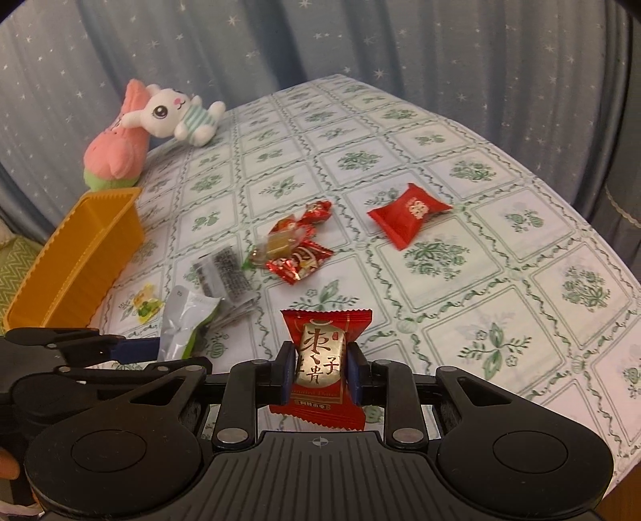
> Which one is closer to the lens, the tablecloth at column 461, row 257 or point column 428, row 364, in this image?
Point column 428, row 364.
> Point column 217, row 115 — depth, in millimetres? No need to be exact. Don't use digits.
Five hundred twelve millimetres.
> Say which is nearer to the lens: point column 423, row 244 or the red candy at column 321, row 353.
The red candy at column 321, row 353.
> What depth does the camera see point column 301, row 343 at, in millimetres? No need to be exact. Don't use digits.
One hundred thirty-six millimetres.
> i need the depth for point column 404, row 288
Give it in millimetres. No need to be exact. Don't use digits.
Two hundred twenty-one millimetres.
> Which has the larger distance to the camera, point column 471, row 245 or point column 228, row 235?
Point column 228, row 235.
